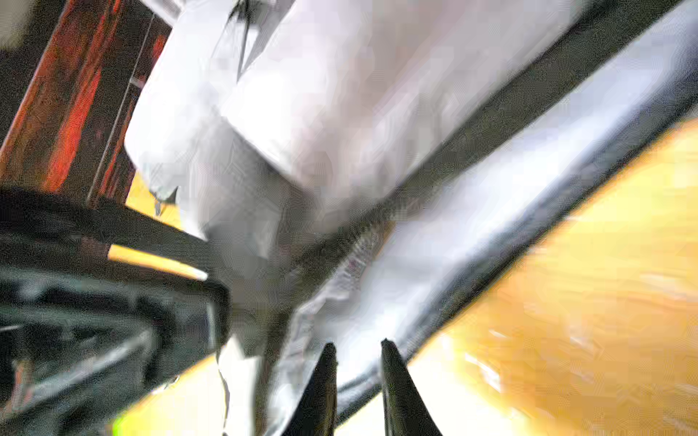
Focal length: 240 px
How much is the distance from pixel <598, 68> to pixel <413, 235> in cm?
12.2 cm
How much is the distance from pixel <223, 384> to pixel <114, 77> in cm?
65.1 cm
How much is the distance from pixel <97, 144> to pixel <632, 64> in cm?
77.8 cm
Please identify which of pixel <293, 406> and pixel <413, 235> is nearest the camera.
pixel <413, 235>
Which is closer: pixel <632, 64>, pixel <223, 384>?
pixel <632, 64>
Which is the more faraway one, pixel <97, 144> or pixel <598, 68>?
pixel <97, 144>
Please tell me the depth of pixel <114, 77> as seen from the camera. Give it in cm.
52.8 cm
